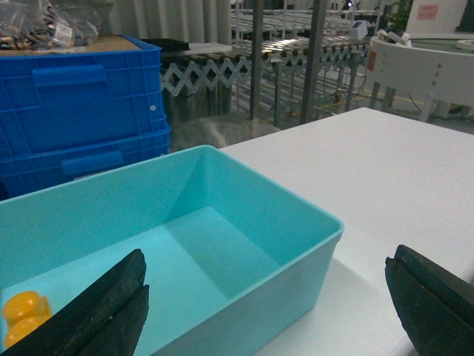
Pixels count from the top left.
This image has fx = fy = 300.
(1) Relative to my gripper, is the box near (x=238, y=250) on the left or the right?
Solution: left
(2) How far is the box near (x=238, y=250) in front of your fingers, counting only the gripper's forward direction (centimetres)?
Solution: 20.9 centimeters
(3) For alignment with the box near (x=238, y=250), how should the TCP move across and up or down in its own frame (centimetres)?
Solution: left: 1.4 centimeters and down: 19.3 centimeters
